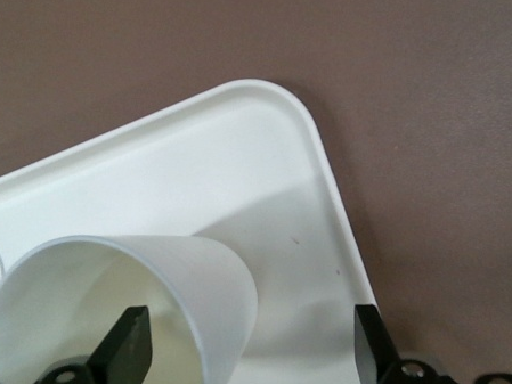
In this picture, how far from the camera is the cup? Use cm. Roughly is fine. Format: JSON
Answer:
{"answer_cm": 16}
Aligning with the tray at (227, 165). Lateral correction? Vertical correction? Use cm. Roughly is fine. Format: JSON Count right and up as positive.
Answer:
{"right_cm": -1, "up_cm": 5}
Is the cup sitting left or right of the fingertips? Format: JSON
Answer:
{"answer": "left"}
